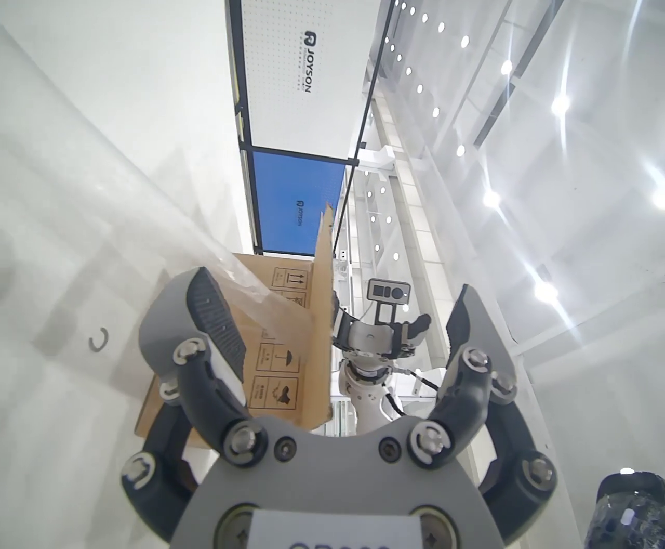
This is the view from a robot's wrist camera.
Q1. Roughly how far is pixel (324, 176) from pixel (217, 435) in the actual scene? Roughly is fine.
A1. 283 cm

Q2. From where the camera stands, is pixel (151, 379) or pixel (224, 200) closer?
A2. pixel (151, 379)

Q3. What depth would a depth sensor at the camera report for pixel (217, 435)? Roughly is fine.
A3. 6 cm

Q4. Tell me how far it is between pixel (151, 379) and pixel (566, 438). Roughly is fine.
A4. 506 cm

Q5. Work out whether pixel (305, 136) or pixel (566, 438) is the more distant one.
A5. pixel (566, 438)

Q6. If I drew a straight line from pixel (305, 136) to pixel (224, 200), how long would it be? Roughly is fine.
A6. 225 cm

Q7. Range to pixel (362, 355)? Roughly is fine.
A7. 33 cm

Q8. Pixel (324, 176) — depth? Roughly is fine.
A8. 267 cm

